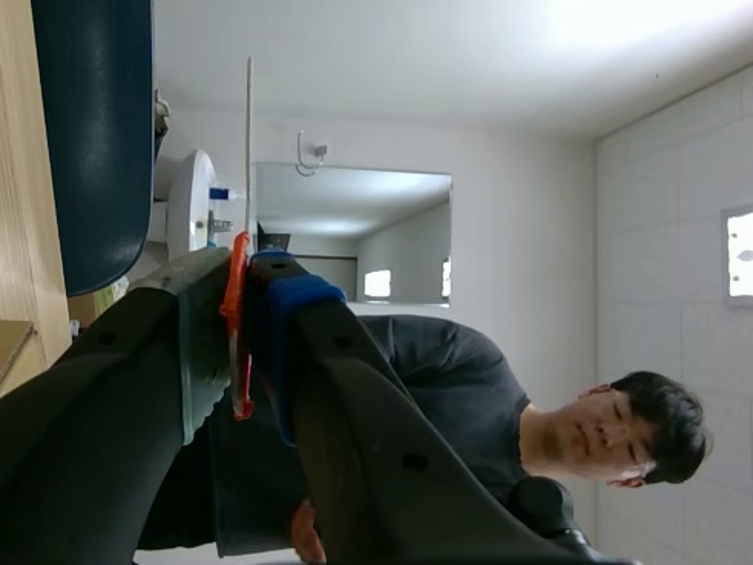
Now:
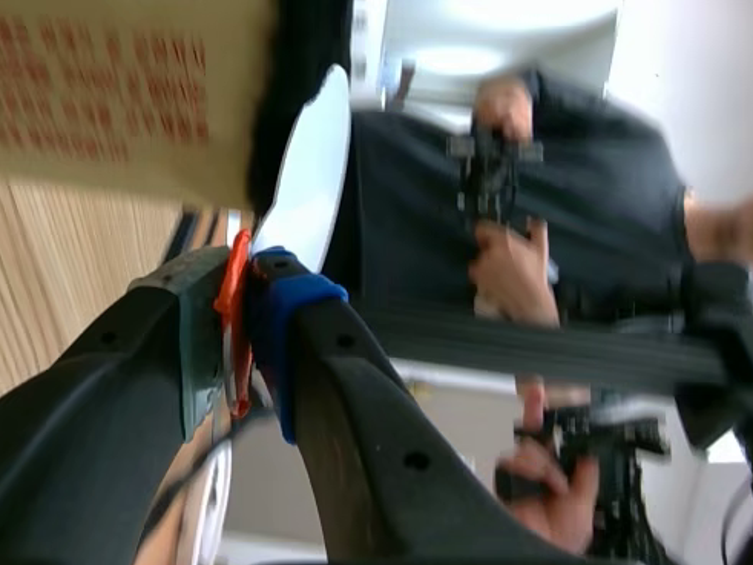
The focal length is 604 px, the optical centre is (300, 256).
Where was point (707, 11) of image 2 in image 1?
[519, 202]
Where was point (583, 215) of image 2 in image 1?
hidden
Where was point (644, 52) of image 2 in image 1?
[476, 238]
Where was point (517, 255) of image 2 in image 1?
hidden
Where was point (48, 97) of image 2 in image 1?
out of view
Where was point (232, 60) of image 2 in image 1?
out of view
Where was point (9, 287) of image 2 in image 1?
out of view
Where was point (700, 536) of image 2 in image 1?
out of view
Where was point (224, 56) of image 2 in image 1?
out of view
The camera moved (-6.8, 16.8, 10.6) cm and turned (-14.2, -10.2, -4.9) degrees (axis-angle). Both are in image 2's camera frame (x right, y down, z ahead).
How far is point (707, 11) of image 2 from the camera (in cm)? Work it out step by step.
Same point in image 1: (519, 202)
Lens distortion: too large to triangulate
Depth by eye: about 234.3 cm
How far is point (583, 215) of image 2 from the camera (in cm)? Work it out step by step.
Same point in image 1: hidden, so can't triangulate
Depth by eye: about 100.2 cm
